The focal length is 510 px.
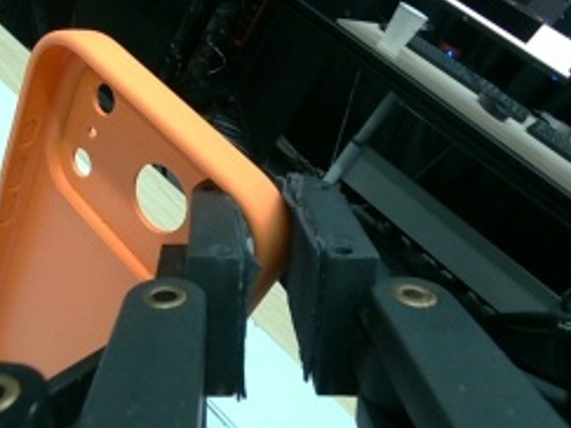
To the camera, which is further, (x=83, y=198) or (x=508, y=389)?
(x=83, y=198)

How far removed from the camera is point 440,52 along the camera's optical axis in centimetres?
143.1

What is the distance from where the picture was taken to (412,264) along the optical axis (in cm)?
207.6

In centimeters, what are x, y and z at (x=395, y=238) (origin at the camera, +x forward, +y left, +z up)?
(212.6, -43.0, -9.6)

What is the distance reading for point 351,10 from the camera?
4.932 feet

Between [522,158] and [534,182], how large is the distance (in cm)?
4.7

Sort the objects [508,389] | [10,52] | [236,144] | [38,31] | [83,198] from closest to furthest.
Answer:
[508,389]
[83,198]
[10,52]
[38,31]
[236,144]

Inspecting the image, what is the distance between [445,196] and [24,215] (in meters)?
1.784

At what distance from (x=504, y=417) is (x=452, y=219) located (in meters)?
1.684

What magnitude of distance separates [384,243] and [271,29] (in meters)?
0.930

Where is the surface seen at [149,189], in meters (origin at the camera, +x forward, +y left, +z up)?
(0.511, 0.141, 0.025)

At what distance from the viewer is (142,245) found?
111mm

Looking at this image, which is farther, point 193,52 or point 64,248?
point 193,52

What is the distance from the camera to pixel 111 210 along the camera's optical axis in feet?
0.360

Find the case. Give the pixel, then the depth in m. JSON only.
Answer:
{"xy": [76, 224], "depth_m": 0.114}

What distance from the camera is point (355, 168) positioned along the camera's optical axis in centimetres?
173.2

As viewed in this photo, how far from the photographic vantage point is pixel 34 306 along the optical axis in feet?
0.469

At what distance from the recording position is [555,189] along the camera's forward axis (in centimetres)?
94.9
